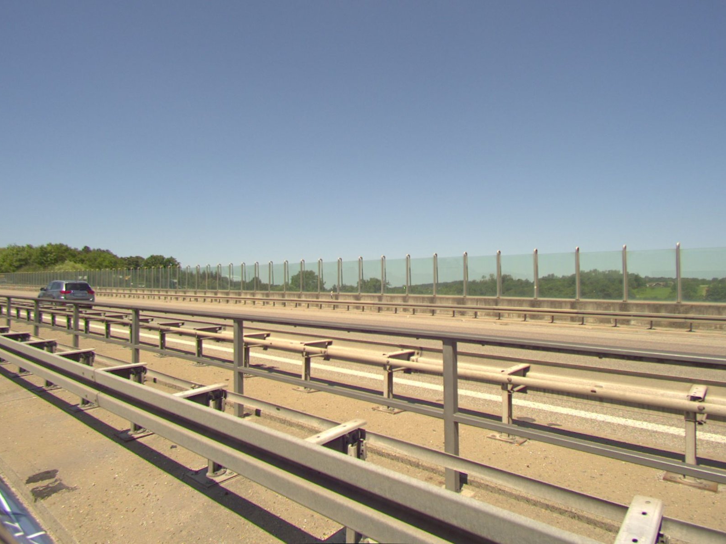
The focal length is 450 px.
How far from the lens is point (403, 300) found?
28294 millimetres

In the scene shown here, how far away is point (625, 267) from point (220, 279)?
111 feet

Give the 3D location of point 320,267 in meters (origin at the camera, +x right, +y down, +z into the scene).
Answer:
(-3.17, -0.34, 33.62)

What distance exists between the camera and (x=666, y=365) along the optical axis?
943cm

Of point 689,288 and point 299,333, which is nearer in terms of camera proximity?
point 299,333

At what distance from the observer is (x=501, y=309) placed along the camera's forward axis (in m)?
22.8

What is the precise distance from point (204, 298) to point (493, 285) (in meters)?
27.7

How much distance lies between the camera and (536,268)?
23.0 m

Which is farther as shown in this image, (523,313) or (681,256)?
(523,313)

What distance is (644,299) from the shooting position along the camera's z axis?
20021 millimetres

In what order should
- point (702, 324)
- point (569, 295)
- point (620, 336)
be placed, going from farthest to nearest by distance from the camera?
1. point (569, 295)
2. point (702, 324)
3. point (620, 336)

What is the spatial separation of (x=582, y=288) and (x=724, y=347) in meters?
8.42

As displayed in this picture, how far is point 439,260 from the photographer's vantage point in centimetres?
2667

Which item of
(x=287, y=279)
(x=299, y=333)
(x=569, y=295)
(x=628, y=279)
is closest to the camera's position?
(x=299, y=333)

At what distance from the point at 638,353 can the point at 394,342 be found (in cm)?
618

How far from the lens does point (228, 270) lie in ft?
136

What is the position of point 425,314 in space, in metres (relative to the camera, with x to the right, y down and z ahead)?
(3.73, 2.47, 27.22)

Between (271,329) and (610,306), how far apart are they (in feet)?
50.1

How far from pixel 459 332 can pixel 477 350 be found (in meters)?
5.50

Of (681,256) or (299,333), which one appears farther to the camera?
(681,256)

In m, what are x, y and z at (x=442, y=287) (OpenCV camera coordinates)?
(4.66, 0.89, 26.77)

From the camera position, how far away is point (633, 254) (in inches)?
804

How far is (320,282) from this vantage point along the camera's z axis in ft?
110
